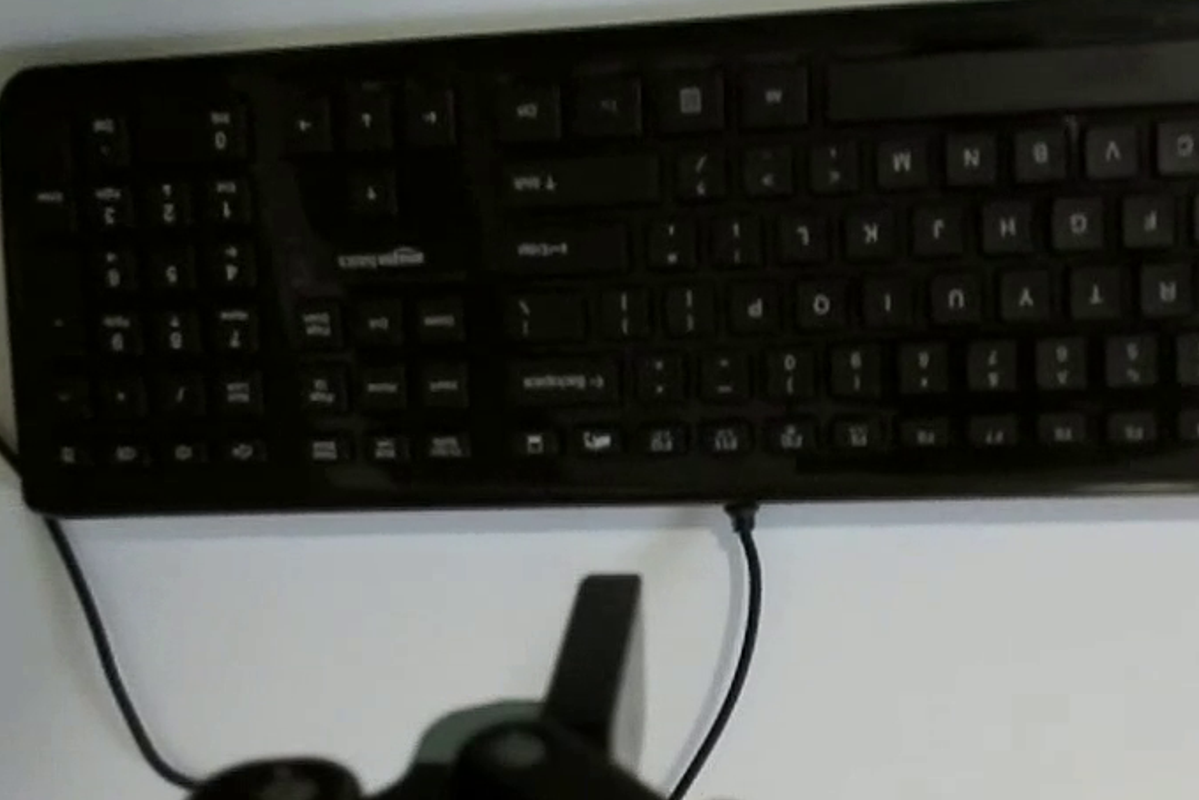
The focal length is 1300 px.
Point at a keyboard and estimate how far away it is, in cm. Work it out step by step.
Location: (1086, 241)
Endpoints: (784, 14), (793, 498)
Size in pixels = sqrt((793 - 784)^2 + (498 - 14)^2) = 484 px
Actual size: about 13.7 cm
Distance = focal length * actual size / size in pixels = 1300 * 13.7 / 484 = 36.8 cm
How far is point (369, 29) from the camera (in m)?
0.39
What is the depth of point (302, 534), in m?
0.42
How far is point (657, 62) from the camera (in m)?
0.37
